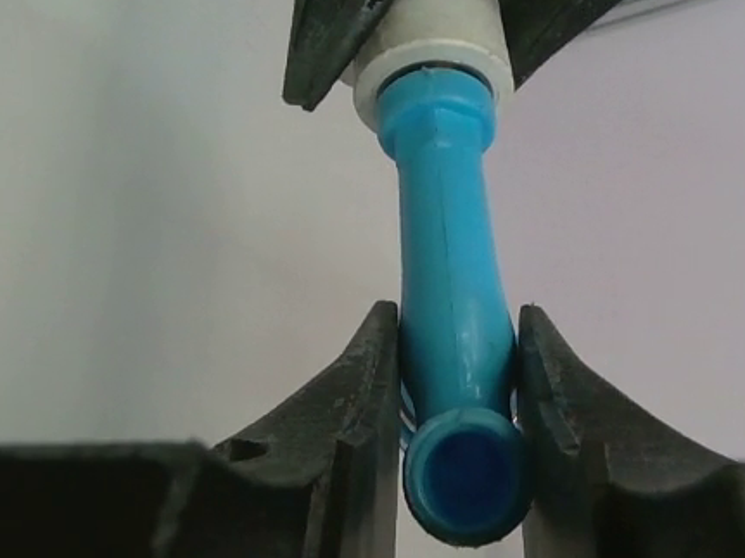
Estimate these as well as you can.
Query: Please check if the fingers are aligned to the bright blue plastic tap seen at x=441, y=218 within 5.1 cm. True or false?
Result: true
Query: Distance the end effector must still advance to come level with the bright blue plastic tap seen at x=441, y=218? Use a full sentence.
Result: To be level with the bright blue plastic tap seen at x=441, y=218, the gripper must still advance 8 mm.
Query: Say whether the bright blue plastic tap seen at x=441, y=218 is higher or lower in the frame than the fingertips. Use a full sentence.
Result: In the frame, the bright blue plastic tap seen at x=441, y=218 appears higher than the fingertips.
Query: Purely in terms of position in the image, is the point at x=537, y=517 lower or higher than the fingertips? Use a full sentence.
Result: In the image, the point at x=537, y=517 appears lower than the fingertips.
